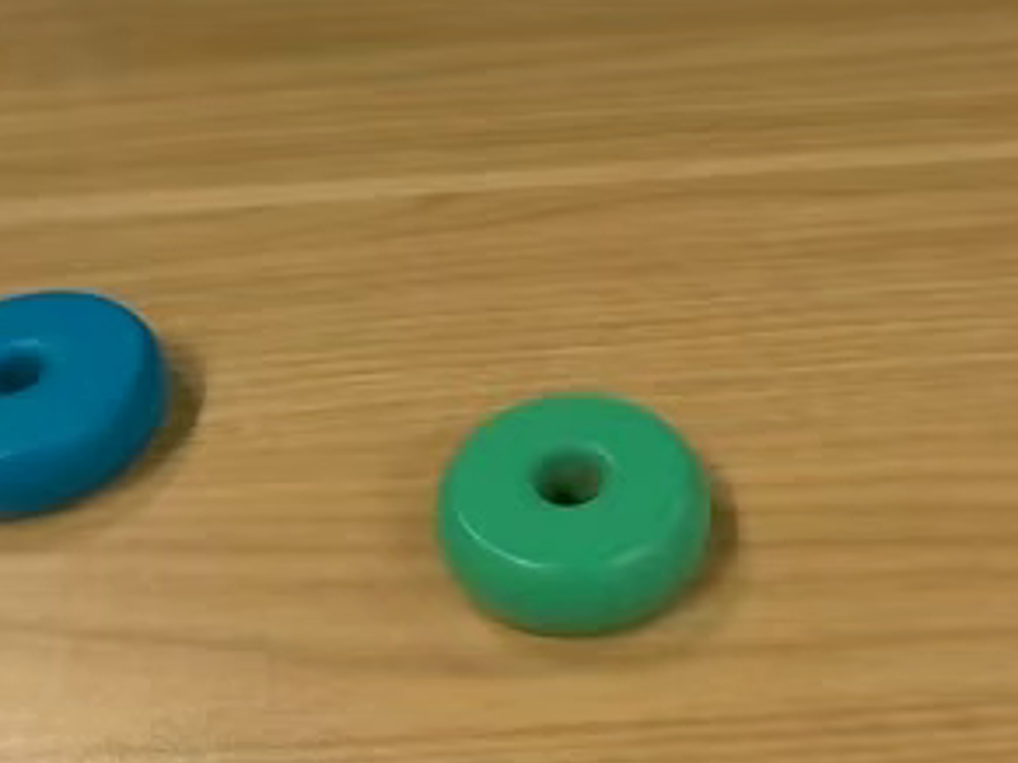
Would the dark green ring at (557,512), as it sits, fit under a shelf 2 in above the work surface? yep
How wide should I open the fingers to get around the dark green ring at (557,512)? 2.2 in
